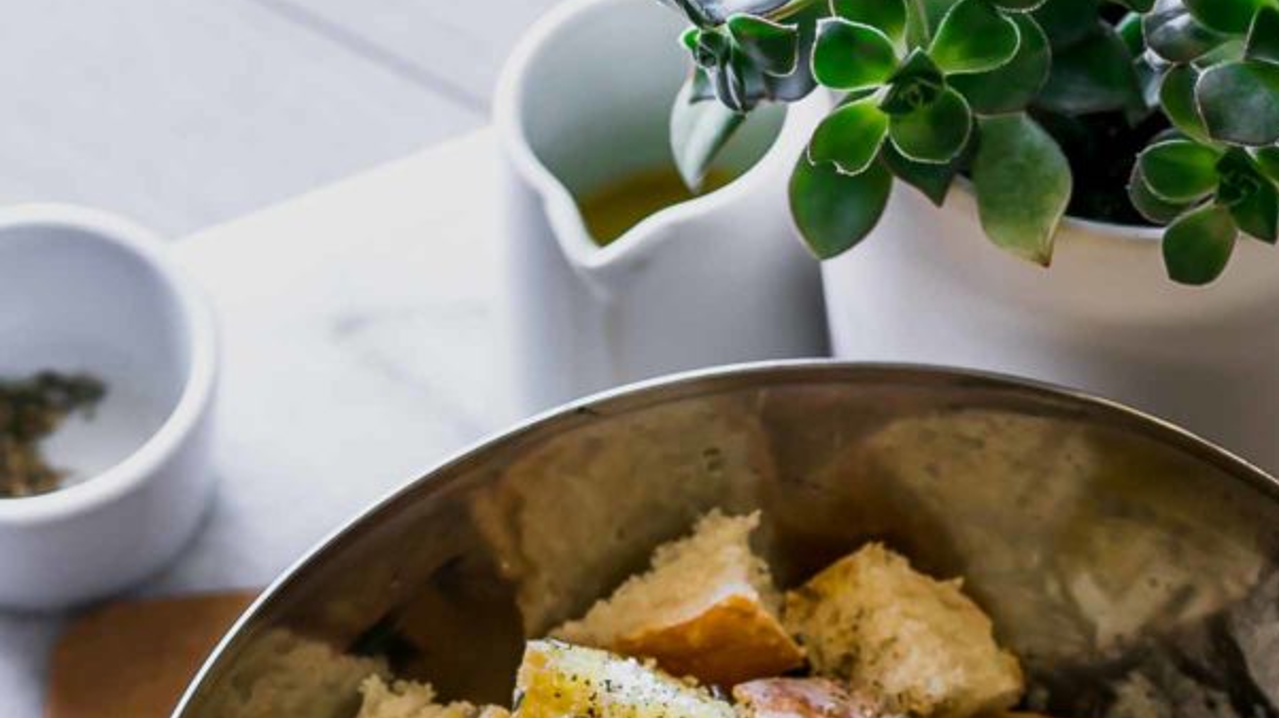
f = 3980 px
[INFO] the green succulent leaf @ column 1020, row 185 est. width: 2 cm
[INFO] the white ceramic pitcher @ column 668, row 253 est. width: 6 cm
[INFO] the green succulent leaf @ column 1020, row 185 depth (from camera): 73 cm
